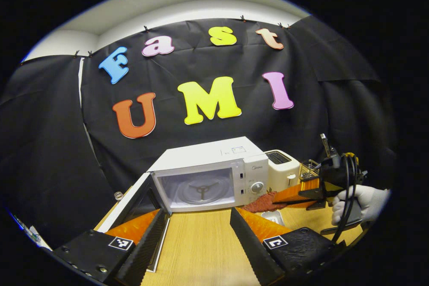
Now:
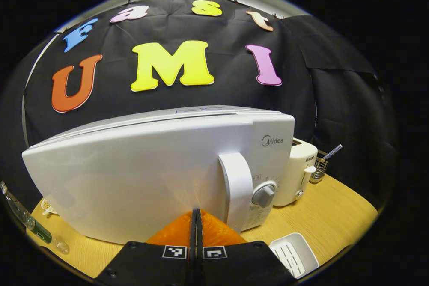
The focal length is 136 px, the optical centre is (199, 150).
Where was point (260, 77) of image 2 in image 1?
[275, 104]
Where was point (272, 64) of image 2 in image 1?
[285, 88]
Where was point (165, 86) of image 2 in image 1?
[208, 119]
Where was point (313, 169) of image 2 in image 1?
[294, 176]
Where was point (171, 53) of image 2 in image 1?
[207, 91]
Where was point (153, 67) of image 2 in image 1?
[197, 105]
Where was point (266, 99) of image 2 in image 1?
[283, 118]
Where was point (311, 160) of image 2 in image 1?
[293, 171]
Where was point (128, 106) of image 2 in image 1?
[183, 134]
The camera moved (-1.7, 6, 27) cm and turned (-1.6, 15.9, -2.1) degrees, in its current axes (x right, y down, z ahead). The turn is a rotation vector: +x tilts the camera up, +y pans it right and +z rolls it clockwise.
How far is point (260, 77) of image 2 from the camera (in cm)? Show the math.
Same point in image 1: (275, 104)
Lens distortion: too large to triangulate
Depth: about 52.1 cm
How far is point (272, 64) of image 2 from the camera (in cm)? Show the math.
Same point in image 1: (285, 88)
Lens distortion: too large to triangulate
Depth: about 49.9 cm
